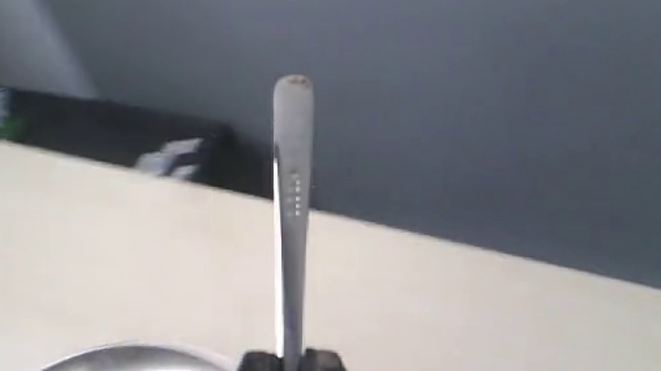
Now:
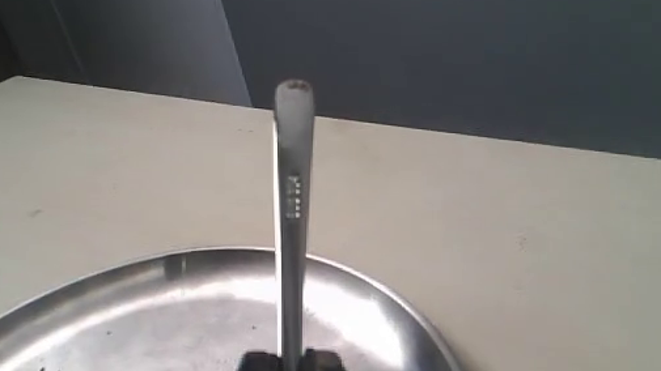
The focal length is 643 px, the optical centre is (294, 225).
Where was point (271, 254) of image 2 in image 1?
[166, 358]
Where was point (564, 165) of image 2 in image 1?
[368, 251]
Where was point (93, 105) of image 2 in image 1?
out of view
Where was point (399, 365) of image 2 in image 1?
out of view
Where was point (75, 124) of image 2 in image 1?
out of view
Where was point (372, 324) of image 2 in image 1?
out of view
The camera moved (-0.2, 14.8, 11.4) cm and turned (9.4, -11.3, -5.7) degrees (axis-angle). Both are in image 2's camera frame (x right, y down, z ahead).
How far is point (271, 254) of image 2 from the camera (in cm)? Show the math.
Match in image 1: (166, 358)
Lens distortion: small
With the camera's turn undone = (166, 358) rotated by (-9.4, 11.3, 5.7) degrees = (273, 461)
Parallax in y = 461 − 254 = 207 px
Pixels from centre = 461 − 225 = 236 px
Depth = (focal length × move down − pixels from centre × move ahead) ÷ parallax = (643 × 14.8 − 236 × 11.4) ÷ 207 = (9516.4 − 2690.4) ÷ 207 = 6826 ÷ 207 = 33.0 cm
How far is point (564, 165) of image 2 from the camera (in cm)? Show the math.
Match in image 1: (368, 251)
Lens distortion: small
With the camera's turn undone = (368, 251) rotated by (-9.4, 11.3, 5.7) degrees = (496, 376)
Parallax in y = 376 − 165 = 211 px
Pixels from centre = 376 − 225 = 151 px
Depth = (focal length × move down − pixels from centre × move ahead) ÷ parallax = (643 × 14.8 − 151 × 11.4) ÷ 211 = (9516.4 − 1721.4) ÷ 211 = 7795 ÷ 211 = 36.9 cm
